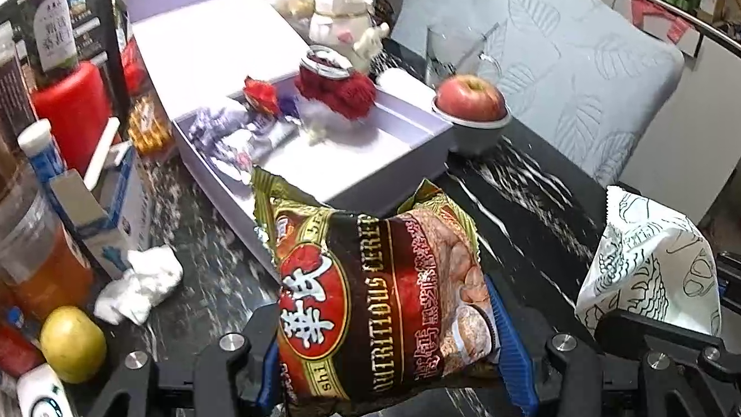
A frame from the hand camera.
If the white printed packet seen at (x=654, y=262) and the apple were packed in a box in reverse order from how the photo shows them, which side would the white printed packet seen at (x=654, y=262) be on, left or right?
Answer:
left
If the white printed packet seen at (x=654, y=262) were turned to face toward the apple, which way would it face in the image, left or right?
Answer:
left
